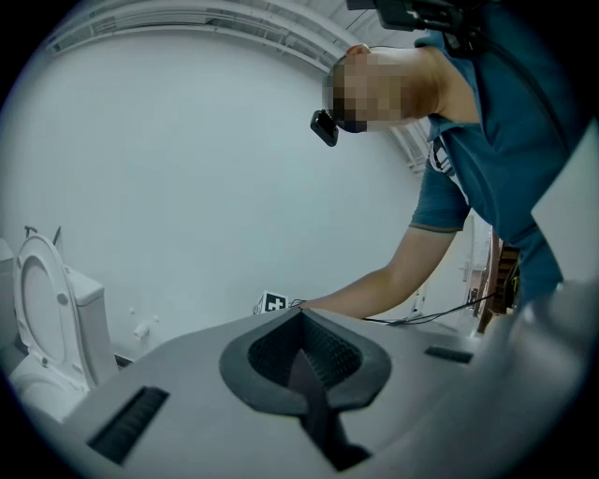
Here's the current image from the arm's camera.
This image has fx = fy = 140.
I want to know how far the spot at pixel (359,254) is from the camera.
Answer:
Approximately 1088 mm
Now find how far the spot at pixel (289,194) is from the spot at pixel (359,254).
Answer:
Approximately 728 mm
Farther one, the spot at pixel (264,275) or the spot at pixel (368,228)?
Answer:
The spot at pixel (368,228)
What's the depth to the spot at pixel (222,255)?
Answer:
Approximately 656 mm
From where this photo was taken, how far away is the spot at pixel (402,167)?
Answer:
Approximately 1505 mm
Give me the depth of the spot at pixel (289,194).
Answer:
Approximately 807 mm
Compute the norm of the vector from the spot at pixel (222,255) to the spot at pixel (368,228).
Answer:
Approximately 1100 mm
